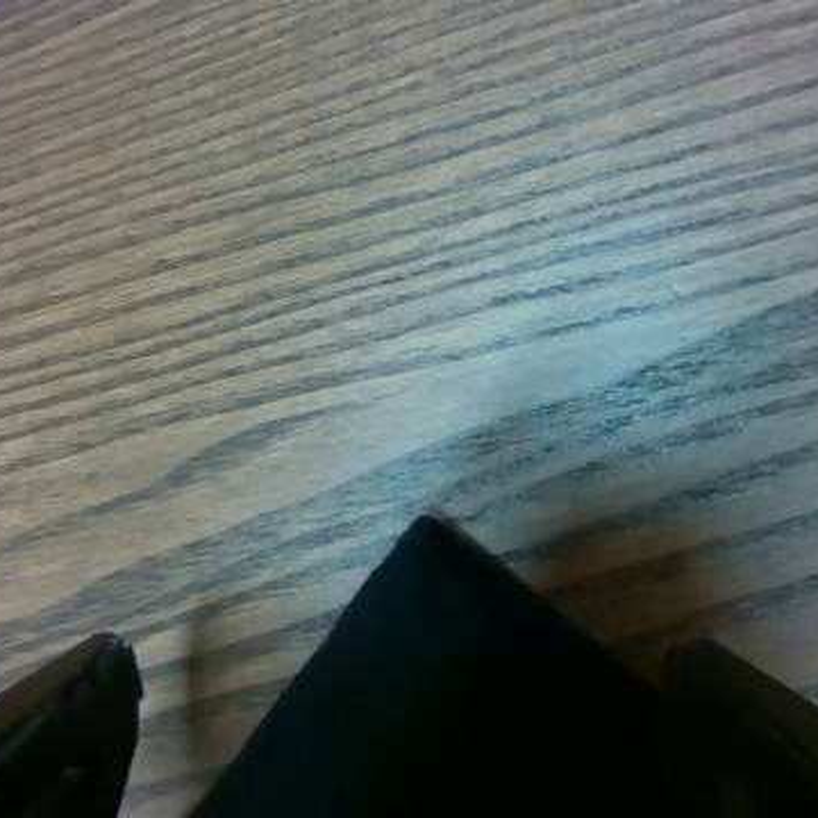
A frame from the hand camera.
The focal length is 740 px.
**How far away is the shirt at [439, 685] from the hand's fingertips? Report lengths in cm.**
0.9cm

